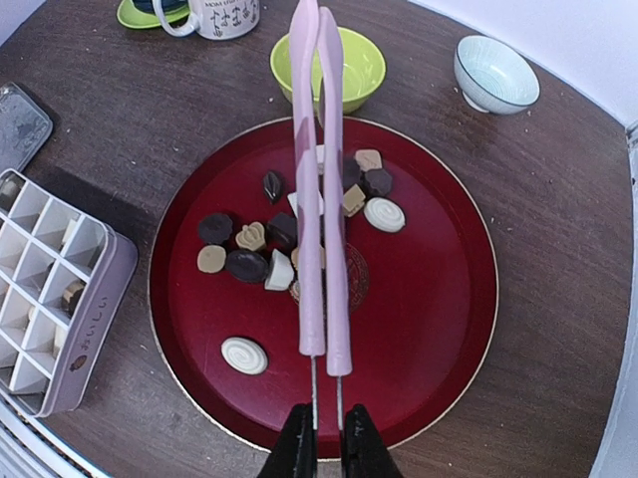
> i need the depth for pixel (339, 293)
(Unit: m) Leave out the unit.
0.074
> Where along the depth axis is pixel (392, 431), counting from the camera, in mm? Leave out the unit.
243
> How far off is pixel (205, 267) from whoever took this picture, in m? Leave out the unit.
0.264
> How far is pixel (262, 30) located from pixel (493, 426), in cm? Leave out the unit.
52.2
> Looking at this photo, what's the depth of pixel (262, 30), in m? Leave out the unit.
0.377
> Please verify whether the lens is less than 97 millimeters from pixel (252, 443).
Nope
